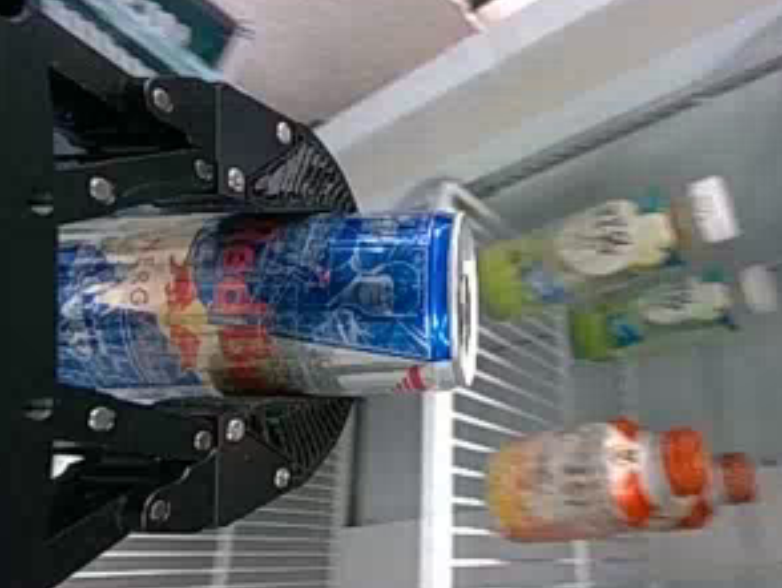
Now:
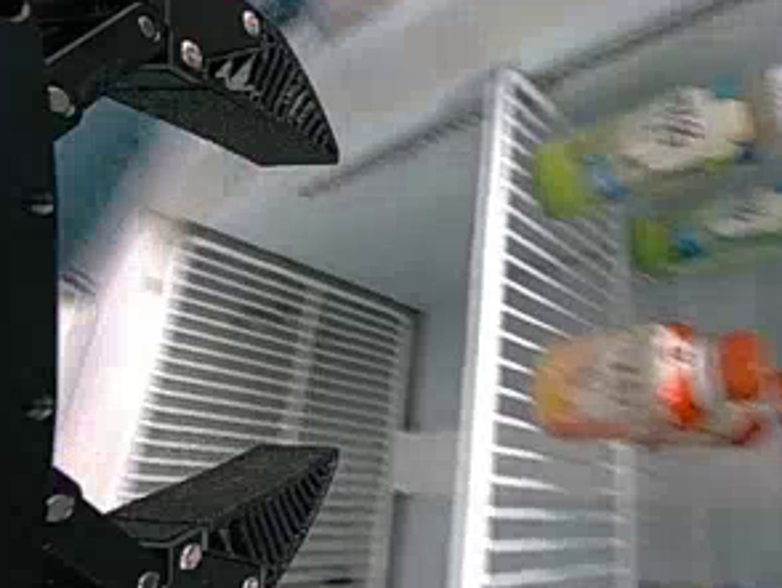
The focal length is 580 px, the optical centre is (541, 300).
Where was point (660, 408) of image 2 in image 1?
[613, 508]
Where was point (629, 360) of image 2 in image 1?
[579, 462]
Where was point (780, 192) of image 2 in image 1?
[706, 281]
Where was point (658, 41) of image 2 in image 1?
[586, 154]
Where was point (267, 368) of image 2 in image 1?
hidden
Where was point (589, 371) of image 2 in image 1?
[540, 474]
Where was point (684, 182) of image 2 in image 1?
[619, 284]
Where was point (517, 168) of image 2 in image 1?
hidden
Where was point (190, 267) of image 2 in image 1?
hidden
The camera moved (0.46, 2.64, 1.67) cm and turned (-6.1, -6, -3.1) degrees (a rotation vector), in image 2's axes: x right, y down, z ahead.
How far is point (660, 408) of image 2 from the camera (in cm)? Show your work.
Same point in image 1: (613, 508)
Lens distortion: small
With the camera's turn undone = (613, 508) rotated by (6.1, 6, 3.1) degrees = (663, 449)
Disparity in y = 449 − 408 = 41 px
Pixels from centre = 449 − 300 = 149 px
Depth = (focal length × move down − pixels from centre × move ahead) / disparity = (580 × 2.64 − 149 × 1.67) / 41 = (1531.2 − 248.83) / 41 = 1282.37 / 41 = 31.3 cm
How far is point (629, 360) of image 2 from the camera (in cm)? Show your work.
Same point in image 1: (579, 462)
Lens distortion: small
With the camera's turn undone = (579, 462) rotated by (6.1, 6, 3.1) degrees = (632, 402)
Disparity in y = 402 − 360 = 42 px
Pixels from centre = 402 − 300 = 102 px
Depth = (focal length × move down − pixels from centre × move ahead) / disparity = (580 × 2.64 − 102 × 1.67) / 42 = (1531.2 − 170.34) / 42 = 1360.86 / 42 = 32.4 cm
